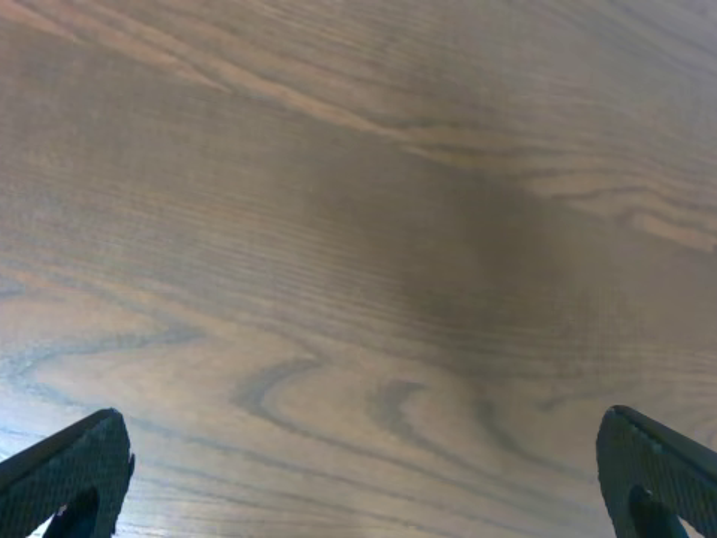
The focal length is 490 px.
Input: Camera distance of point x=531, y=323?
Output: 39.0 cm.
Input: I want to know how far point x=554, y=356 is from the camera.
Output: 38.9 cm.
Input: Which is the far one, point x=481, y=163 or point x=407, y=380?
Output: Point x=481, y=163.
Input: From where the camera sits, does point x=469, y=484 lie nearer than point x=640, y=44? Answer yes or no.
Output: Yes.
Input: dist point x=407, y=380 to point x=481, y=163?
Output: 19.3 cm.
